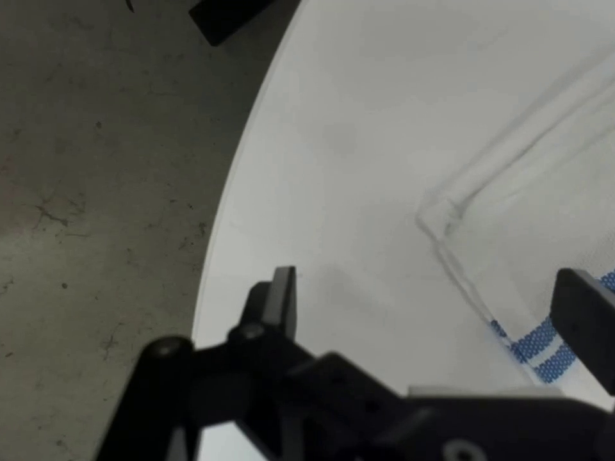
how far is the spot at pixel [58, 405] from the spot at pixel [72, 366] in real life
Measure in centimetres.
11.9

how far away is the spot at pixel [161, 22] from the spot at pixel [526, 121]
Measure in centimetres.
89.0

At what distance from the camera does the spot at pixel [161, 22] appear, in centimetres?
91.3

Which is the closer of the two, the spot at pixel [389, 100] or the spot at pixel [225, 94]?
spot at pixel [389, 100]

Do you think the spot at pixel [72, 366] or the spot at pixel [312, 229] is closer to the camera?
spot at pixel [312, 229]

is the spot at pixel [526, 121] closer than 40 cm to the camera
Reply YES or NO.
YES

If you measured straight from the spot at pixel [389, 100] to the spot at pixel [225, 94] with a ruler, what would you get, in centimetres?
79.7

Work out how far the spot at pixel [58, 405] is from the camera's viewpoint. Measure in centimetres.
116.9

